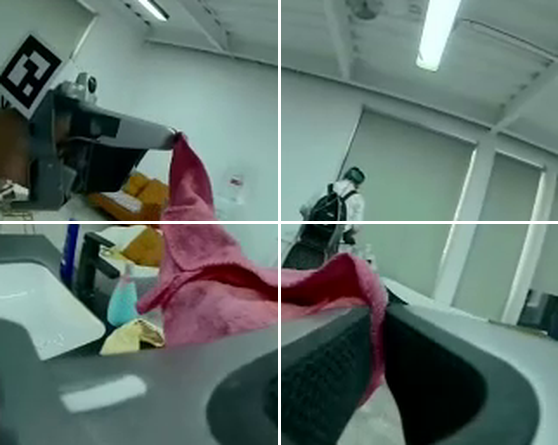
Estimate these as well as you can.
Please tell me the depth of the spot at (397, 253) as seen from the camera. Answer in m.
It's about 2.98 m away.
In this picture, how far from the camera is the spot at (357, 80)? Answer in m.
About 2.75 m.
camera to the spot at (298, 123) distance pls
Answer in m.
About 3.24 m from the camera.
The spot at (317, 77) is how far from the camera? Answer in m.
Close to 3.15 m.
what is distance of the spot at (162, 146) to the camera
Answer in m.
The depth is 0.27 m.
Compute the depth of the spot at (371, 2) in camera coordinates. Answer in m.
Around 1.26 m.
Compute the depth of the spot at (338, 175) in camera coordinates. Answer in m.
I'd estimate 3.13 m.
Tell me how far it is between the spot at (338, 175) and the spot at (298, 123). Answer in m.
roughly 0.85 m
